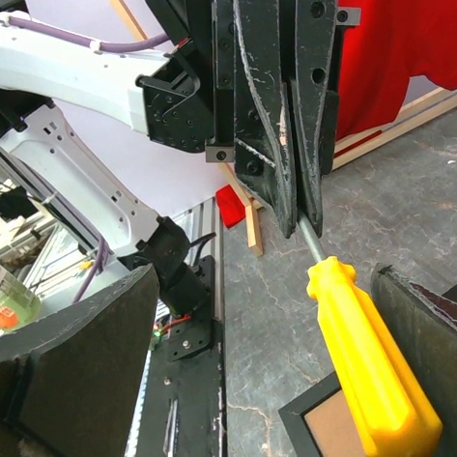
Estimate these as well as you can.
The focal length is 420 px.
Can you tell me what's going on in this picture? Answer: A black robotic gripper is holding the metal shaft of a yellow-handled screwdriver above a grey floor, with a white and black robot arm to the left and red fabric in the background.
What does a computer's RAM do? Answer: It temporarily holds the data and programs the computer is actively using.
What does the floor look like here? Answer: It is a grey floor with a mottled, stone-like look and some pale veins.
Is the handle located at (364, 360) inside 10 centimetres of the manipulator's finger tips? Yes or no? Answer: yes
